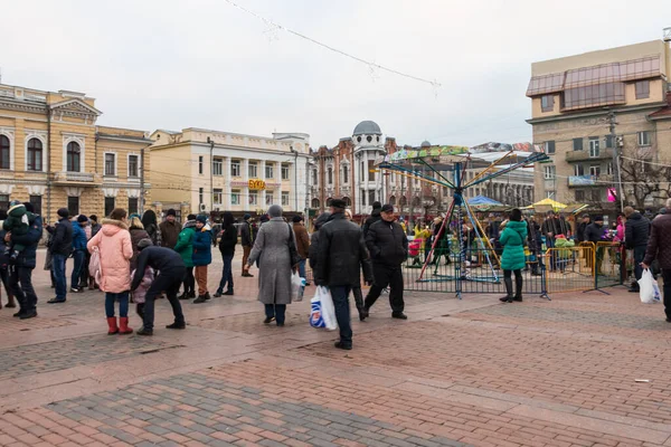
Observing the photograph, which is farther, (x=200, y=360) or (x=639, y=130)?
(x=639, y=130)

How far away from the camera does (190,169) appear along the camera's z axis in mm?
57688

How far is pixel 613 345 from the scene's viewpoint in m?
7.43

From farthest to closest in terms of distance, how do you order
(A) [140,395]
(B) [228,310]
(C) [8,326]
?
(B) [228,310] → (C) [8,326] → (A) [140,395]

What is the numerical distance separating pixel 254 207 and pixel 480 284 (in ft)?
165

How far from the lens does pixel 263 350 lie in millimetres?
7078

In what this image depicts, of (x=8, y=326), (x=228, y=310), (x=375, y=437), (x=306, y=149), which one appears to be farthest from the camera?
(x=306, y=149)

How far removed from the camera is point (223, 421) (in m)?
4.54

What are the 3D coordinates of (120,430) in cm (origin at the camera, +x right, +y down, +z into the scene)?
(-158, 153, 434)

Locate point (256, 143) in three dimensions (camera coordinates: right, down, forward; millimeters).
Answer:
(-8469, -8589, 63344)

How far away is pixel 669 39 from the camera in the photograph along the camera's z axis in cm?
4606

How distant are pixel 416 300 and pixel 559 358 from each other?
5.00m

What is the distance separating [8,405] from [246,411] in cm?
201

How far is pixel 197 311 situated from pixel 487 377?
5946 mm

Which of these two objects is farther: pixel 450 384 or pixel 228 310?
pixel 228 310

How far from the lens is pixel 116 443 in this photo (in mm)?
4105

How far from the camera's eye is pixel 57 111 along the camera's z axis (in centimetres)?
4809

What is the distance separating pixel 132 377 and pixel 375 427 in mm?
2695

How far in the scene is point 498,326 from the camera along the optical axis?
28.6ft

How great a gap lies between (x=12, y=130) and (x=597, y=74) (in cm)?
5094

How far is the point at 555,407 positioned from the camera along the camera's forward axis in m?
4.93

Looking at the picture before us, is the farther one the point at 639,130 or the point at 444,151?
the point at 639,130

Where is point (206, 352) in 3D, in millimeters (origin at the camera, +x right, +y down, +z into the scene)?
(-1518, 1518, 6930)
